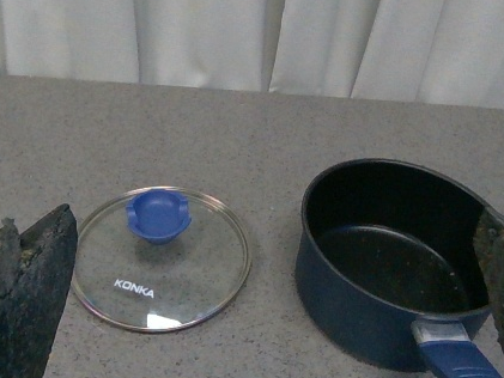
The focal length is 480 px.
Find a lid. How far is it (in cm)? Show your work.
Pixel: (163, 252)
Opposite edges: (152, 331), (173, 187)
Size in the image = √((173 − 152)² + (331 − 187)²) = 146 px
Actual size ≈ 12.3 cm
Distance from the camera = focal length × actual size / size in the image = 480 × 12.3 / 146 = 40.4 cm
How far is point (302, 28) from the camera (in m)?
0.653
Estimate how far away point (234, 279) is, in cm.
42.7
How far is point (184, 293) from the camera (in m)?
0.411
